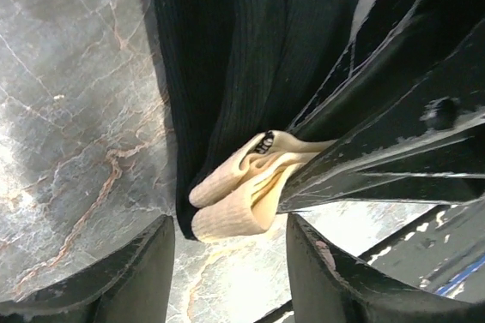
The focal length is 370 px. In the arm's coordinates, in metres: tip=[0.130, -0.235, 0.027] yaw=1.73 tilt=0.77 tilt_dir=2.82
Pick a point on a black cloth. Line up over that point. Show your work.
Black cloth: at (233, 73)
Spot straight below the gripper: (209, 208)
Offset right in the picture: about -0.005 m, ignoring height (the point only appears right of the landing spot because of the viewpoint)
Offset up in the picture: about 0.057 m
Picture right, in the arm's axes = (cos(yaw), sin(yaw)) = (cos(1.73), sin(1.73)) = (-0.159, 0.987)
Picture up, in the arm's axes = (-sin(yaw), cos(yaw)) = (-0.987, -0.159)
Move = offset right * picture right + offset up * picture up = -0.005 * (-0.159, 0.987) + 0.057 * (-0.987, -0.159) = (-0.055, -0.014) m
Goal = tip + move = (0.130, -0.235) + (-0.055, -0.014) = (0.075, -0.249) m
Distance to move = sqrt((-0.055)^2 + (-0.014)^2) = 0.057 m
Lined up to begin with (within 0.02 m)? 0.057 >= 0.02, so no
